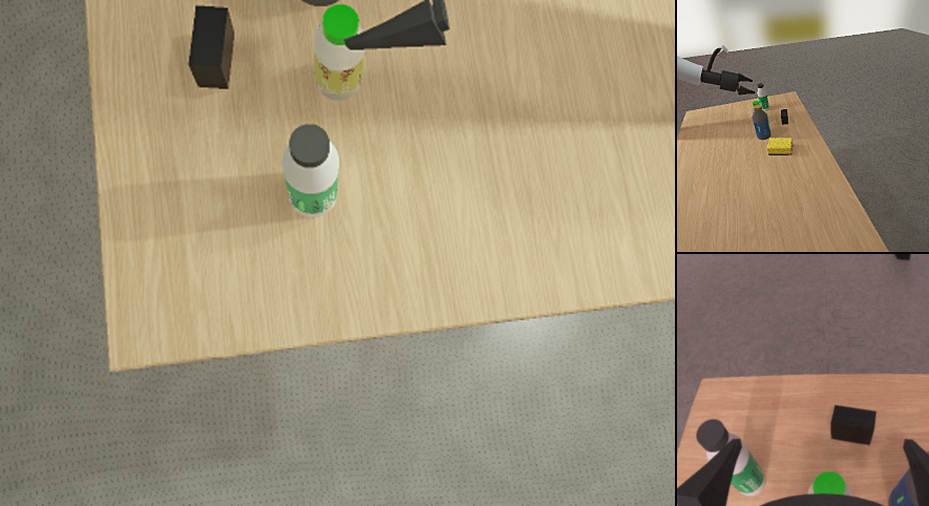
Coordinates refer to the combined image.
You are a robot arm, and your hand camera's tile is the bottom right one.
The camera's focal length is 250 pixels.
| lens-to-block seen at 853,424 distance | 0.32 metres. |
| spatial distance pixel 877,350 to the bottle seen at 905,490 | 1.47 metres. |
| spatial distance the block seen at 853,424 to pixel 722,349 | 1.62 metres. |
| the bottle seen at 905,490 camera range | 0.22 metres. |
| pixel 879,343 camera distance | 1.65 metres. |
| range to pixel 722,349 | 1.77 metres. |
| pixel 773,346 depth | 1.72 metres. |
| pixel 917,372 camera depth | 1.45 metres. |
